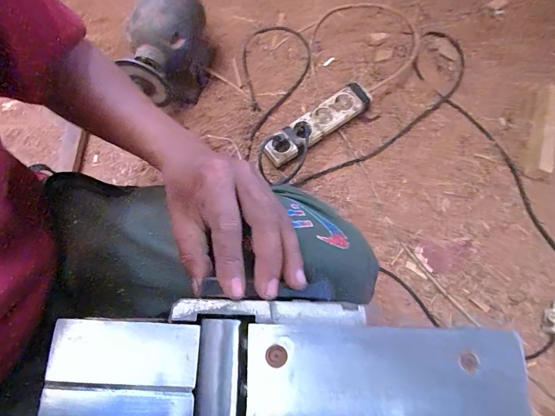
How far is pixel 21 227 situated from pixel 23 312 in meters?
0.080

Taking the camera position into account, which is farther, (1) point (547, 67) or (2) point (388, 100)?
(1) point (547, 67)

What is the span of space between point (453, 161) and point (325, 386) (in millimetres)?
679

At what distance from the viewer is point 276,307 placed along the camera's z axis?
0.700 feet

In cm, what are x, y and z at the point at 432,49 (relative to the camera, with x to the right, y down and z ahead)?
(37.5, -38.6, 83.7)

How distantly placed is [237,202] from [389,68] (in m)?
0.747

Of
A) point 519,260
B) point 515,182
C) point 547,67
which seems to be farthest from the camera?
point 547,67

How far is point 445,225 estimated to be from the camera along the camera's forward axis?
67.5cm

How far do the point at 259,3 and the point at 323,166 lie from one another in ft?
2.822

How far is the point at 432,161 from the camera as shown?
2.420ft

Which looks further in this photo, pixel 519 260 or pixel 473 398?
pixel 519 260

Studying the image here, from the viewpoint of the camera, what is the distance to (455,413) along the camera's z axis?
19.7cm

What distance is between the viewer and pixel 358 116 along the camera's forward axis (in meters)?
0.726

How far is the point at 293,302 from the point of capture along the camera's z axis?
0.711 feet

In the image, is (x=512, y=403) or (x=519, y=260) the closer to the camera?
(x=512, y=403)

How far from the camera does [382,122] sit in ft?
2.487

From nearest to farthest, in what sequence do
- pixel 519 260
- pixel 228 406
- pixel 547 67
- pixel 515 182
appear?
pixel 228 406 < pixel 519 260 < pixel 515 182 < pixel 547 67

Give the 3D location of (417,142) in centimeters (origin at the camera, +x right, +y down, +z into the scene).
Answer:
(30.7, -14.4, 75.8)

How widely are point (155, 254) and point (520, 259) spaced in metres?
0.672

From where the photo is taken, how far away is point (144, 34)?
64.2cm

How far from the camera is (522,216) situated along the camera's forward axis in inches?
27.72

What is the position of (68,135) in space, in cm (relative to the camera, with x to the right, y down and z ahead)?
(-49.0, -17.0, 74.0)

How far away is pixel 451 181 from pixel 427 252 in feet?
0.575
